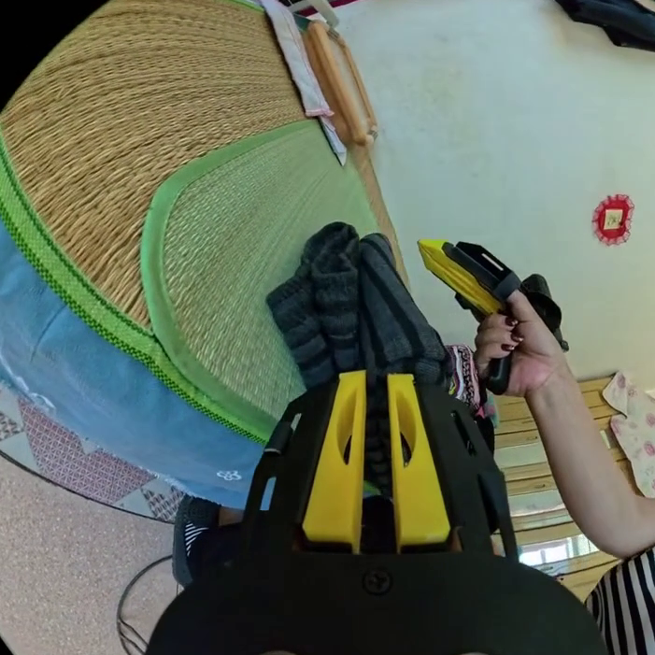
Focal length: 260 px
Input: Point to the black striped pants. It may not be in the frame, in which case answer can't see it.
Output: [346, 300]
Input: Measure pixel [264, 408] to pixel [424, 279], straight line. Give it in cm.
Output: around 124.1 cm
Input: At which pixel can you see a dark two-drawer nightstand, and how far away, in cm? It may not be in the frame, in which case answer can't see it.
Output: can't see it
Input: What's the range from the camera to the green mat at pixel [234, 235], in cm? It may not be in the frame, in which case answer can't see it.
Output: around 20.7 cm
